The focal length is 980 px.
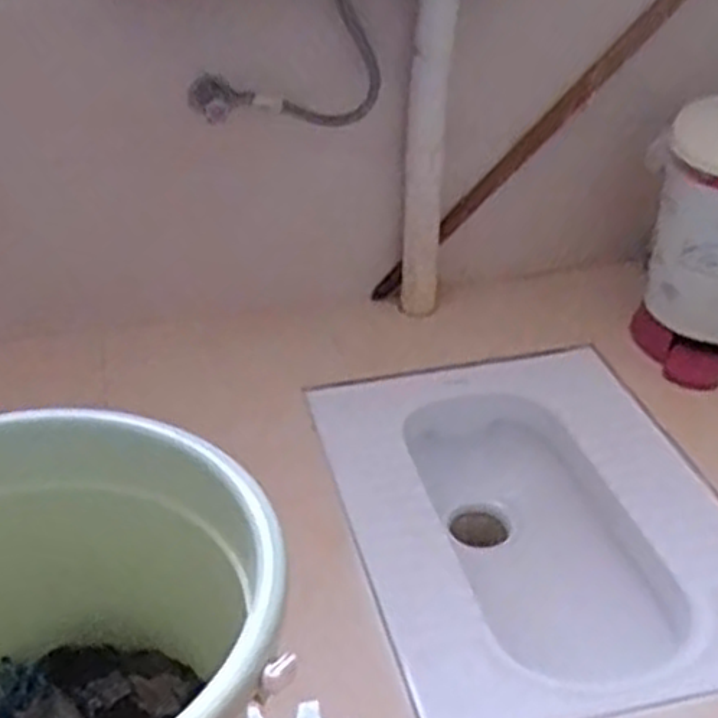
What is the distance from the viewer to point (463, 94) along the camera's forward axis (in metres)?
1.36

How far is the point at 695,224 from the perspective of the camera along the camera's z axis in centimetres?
126.2

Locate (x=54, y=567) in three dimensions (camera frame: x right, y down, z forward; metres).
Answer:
(-0.268, 0.183, 0.849)

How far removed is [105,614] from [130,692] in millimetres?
140

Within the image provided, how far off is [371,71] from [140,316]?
486 millimetres

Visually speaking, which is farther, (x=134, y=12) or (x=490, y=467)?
(x=490, y=467)

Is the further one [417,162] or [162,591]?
[417,162]

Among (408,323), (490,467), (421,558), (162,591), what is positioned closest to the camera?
(162,591)

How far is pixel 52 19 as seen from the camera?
1.34 m

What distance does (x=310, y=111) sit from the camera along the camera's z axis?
1337 mm

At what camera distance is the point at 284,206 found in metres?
1.42

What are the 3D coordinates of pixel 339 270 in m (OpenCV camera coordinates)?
(-0.030, -0.130, 1.473)

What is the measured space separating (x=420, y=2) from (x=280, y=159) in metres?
0.28

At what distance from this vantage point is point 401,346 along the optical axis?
1531mm

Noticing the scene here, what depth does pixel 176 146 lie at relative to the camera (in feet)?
4.40

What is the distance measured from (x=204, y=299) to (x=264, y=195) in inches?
7.50

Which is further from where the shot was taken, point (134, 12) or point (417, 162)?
point (417, 162)

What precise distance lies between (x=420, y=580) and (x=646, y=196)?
2.399ft

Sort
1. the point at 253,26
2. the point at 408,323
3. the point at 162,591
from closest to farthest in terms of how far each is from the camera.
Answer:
the point at 162,591
the point at 253,26
the point at 408,323

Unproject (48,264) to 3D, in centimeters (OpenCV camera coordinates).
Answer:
(-44.6, -13.5, 141.4)

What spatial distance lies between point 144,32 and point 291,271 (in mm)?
407

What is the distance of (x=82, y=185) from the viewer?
1368 mm

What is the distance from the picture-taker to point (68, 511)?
0.81 meters
